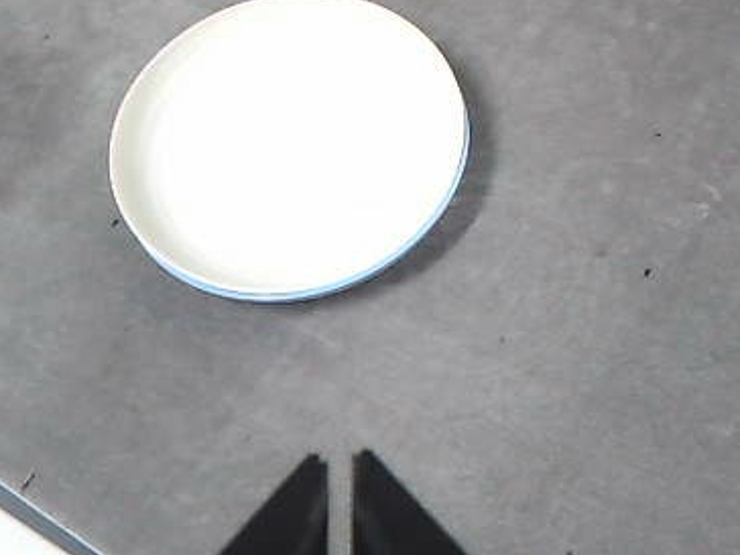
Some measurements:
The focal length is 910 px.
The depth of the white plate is 54 cm.
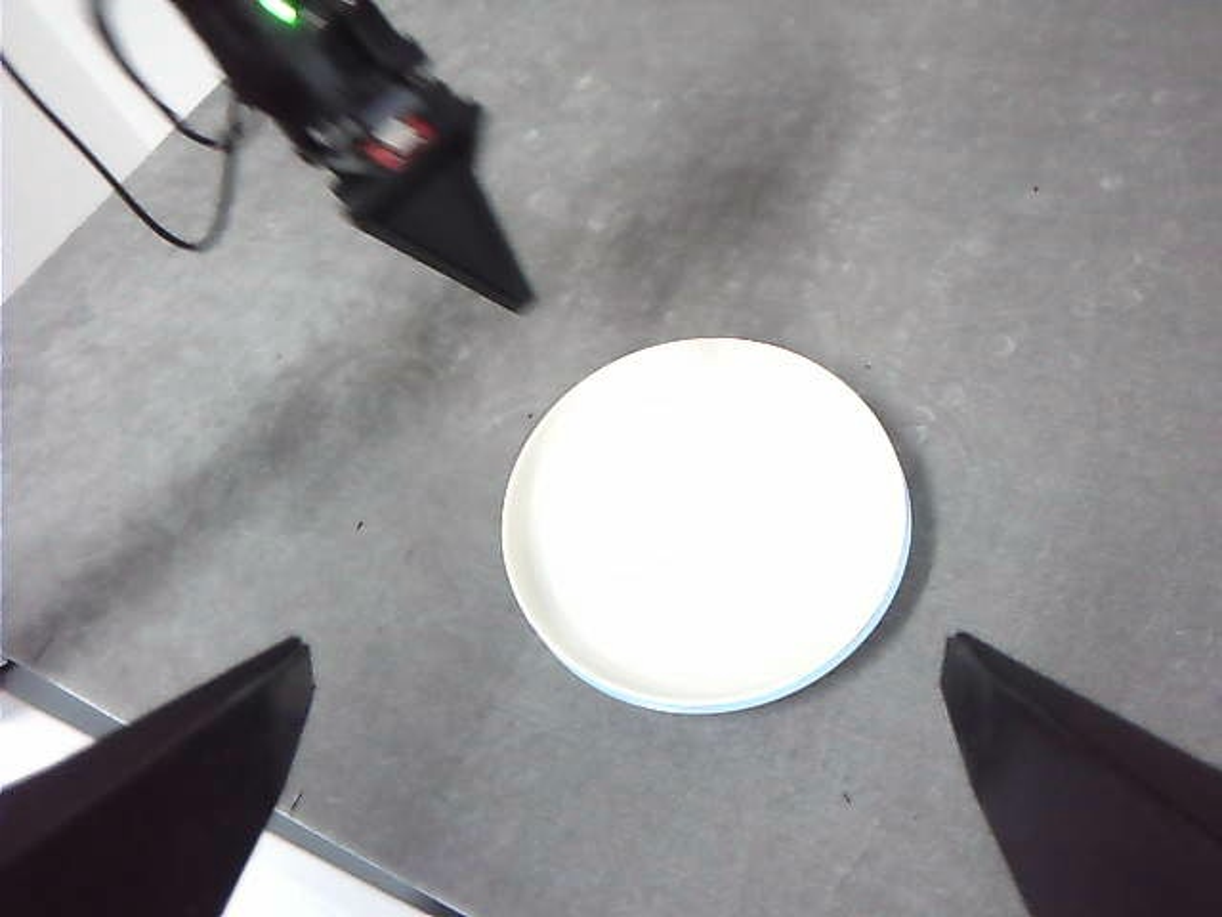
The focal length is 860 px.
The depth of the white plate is 46 cm.
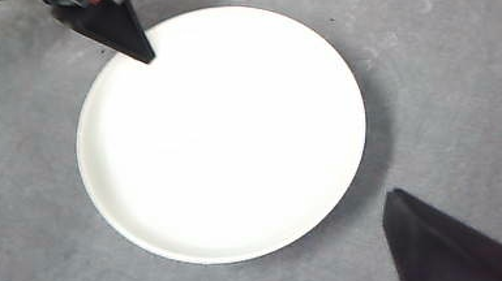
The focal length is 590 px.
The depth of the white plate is 44 cm.
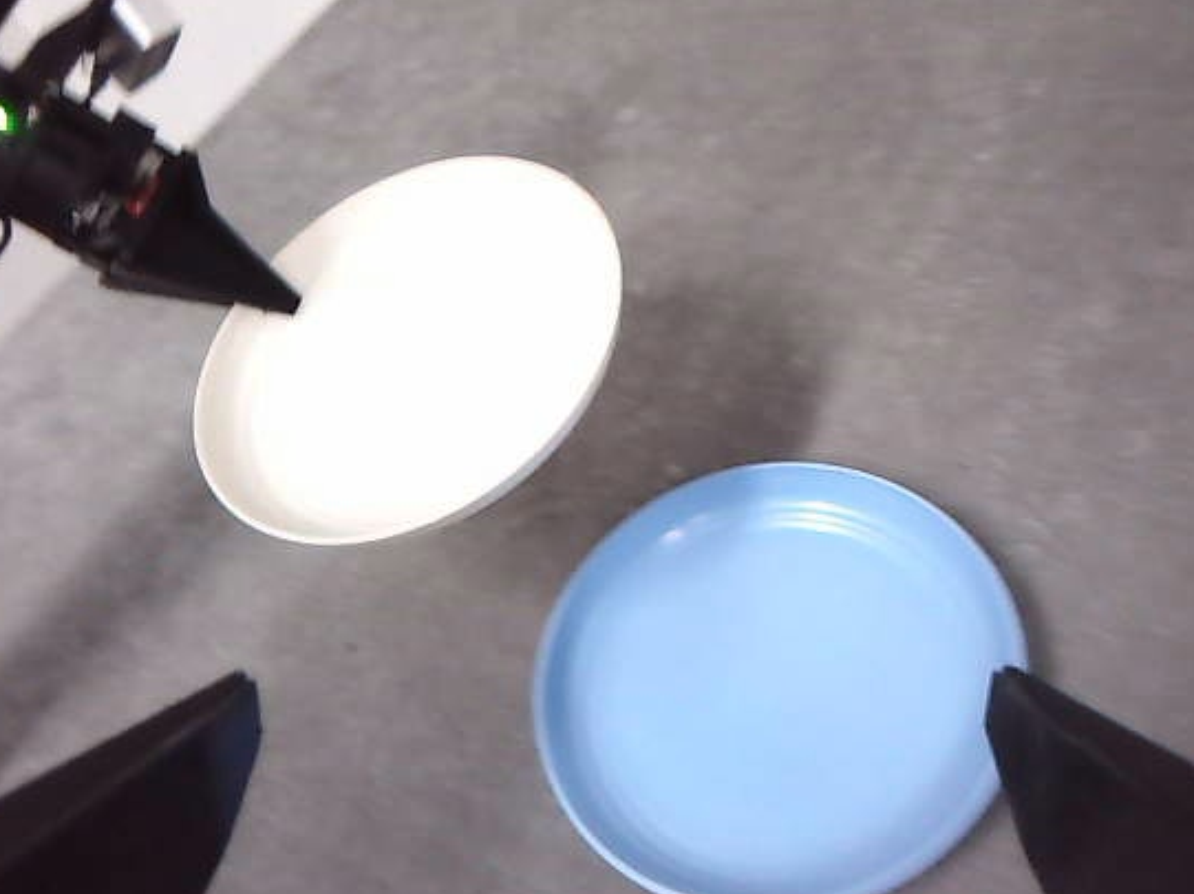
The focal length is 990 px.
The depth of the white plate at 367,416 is 44 cm.
